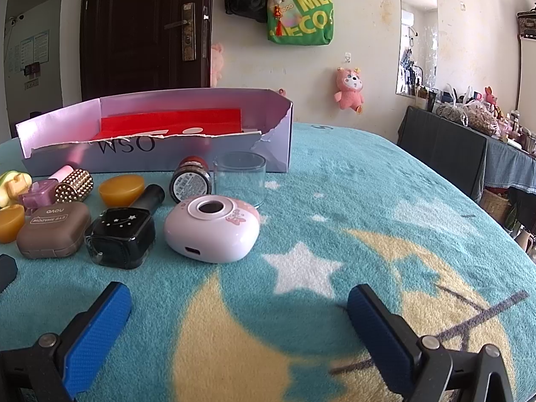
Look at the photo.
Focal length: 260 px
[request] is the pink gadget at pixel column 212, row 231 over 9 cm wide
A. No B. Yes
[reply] A
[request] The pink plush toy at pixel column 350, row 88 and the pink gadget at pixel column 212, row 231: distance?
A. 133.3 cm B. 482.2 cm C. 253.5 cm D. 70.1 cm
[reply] A
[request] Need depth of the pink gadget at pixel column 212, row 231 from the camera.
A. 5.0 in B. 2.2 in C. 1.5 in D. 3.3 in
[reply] A
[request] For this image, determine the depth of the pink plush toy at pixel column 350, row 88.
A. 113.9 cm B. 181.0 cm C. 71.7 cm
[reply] A
